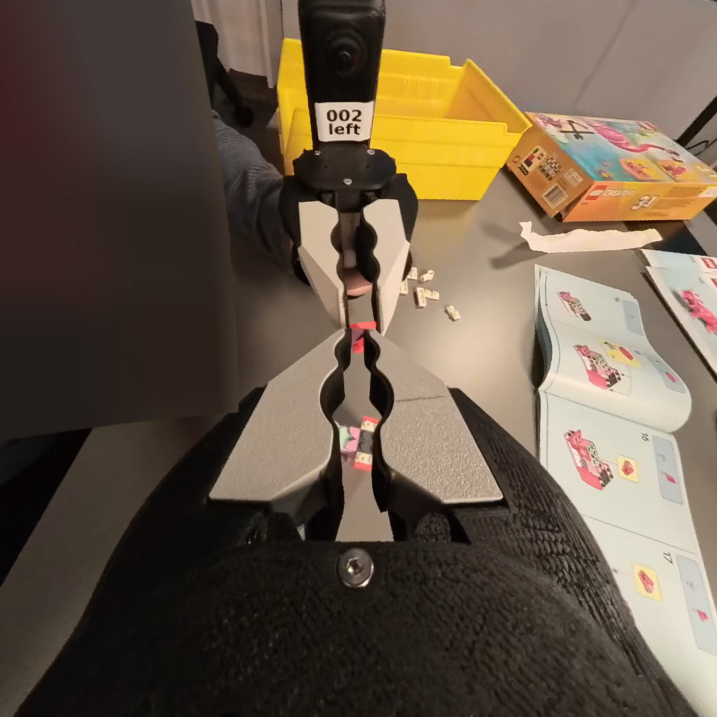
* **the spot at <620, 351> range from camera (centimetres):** 30.6
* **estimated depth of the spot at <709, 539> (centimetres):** 23.7
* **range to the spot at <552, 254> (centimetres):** 40.5
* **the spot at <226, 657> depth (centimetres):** 4.1
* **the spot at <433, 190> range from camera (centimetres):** 42.0
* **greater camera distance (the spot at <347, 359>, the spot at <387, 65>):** spot at <387, 65>
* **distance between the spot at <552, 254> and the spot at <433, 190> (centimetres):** 18.3
